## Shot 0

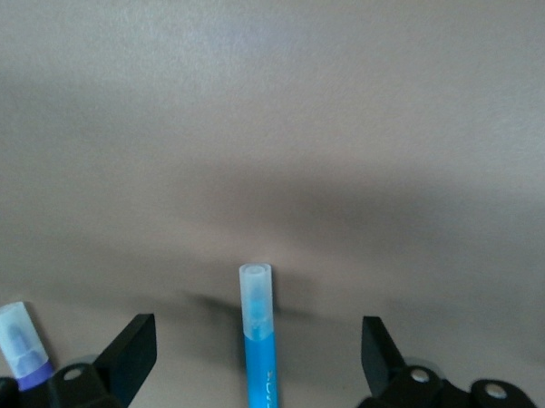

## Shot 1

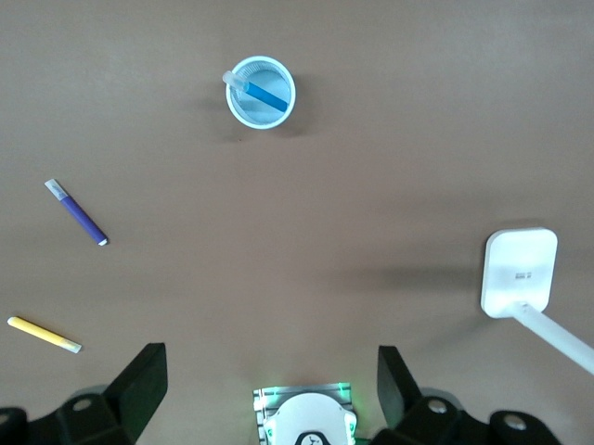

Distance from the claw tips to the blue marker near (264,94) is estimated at 41.6 centimetres.
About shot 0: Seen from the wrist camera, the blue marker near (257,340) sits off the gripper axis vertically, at 1.4 centimetres down.
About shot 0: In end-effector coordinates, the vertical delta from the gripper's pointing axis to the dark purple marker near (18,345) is 1.8 centimetres down.
